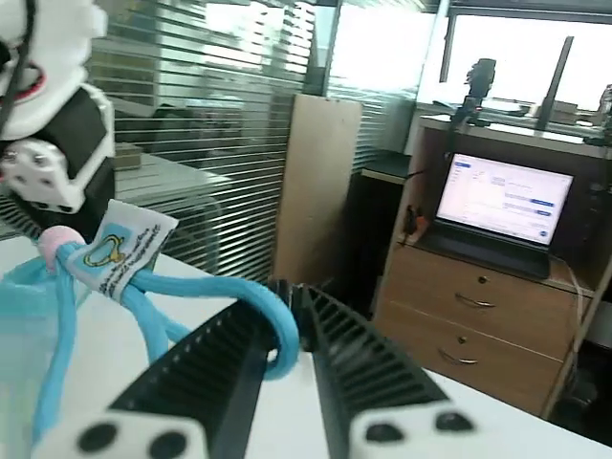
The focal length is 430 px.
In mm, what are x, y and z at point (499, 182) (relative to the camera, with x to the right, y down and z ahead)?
(658, -170, 1547)

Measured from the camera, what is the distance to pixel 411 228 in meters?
1.49

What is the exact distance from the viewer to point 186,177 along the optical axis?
3.672 ft

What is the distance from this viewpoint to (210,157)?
45.84 inches

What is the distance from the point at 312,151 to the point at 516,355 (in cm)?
97.1

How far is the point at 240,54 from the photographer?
1148mm

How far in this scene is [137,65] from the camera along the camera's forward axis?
909 millimetres

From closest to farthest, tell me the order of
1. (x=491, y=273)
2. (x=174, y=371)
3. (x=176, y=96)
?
(x=174, y=371) → (x=176, y=96) → (x=491, y=273)

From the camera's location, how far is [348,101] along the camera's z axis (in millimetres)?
1667

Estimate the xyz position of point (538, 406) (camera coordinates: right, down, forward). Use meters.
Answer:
(0.736, 0.584, 1.427)

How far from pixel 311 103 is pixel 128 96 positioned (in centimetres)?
68.5

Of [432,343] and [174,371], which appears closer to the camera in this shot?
[174,371]

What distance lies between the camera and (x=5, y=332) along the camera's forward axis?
43.4cm

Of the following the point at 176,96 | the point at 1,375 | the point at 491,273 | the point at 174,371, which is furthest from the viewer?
the point at 491,273

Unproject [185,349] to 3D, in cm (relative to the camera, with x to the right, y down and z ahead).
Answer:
(-3.1, 2.8, 10.2)

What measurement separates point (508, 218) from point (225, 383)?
1.64 m

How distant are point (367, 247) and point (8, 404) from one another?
187.5 centimetres

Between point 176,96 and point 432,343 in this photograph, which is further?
point 432,343

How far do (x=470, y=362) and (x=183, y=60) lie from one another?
1264 mm

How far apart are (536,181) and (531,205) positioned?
0.09 m

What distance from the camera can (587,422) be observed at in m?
1.57

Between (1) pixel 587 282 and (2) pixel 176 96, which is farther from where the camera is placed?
(1) pixel 587 282

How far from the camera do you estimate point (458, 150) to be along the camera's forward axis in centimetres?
157.3
